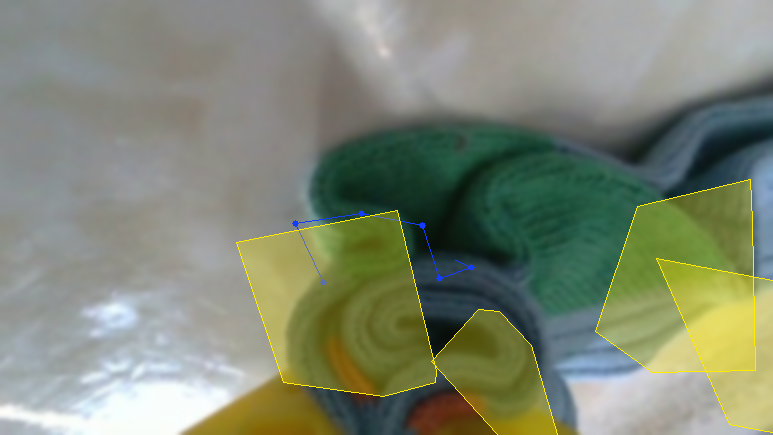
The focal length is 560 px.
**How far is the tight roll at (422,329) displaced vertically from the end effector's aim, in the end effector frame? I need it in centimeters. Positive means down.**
-2.0

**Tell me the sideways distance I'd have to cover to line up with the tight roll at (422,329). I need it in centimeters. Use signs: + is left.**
-0.6

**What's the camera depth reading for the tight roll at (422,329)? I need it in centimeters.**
7.8

